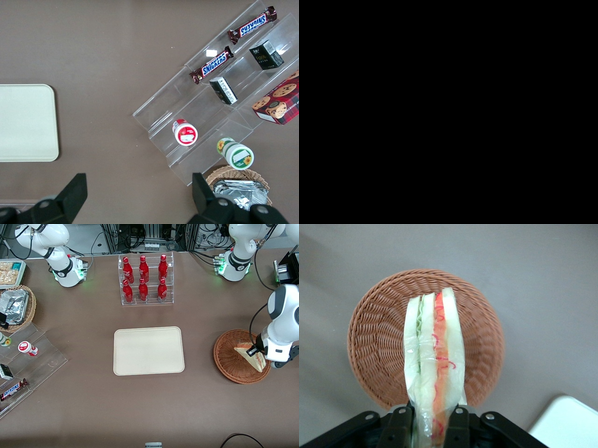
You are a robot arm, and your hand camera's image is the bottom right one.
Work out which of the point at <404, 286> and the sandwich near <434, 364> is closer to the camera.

The nearer one is the sandwich near <434, 364>.

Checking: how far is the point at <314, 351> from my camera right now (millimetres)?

Its depth is about 406 millimetres.

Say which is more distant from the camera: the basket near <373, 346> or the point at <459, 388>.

The basket near <373, 346> is the farther one.

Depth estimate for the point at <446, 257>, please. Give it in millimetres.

Close to 355 millimetres.

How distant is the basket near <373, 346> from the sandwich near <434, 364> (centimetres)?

Straight line: 28.7 centimetres.

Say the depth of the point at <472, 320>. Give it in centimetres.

Around 36.0 centimetres.

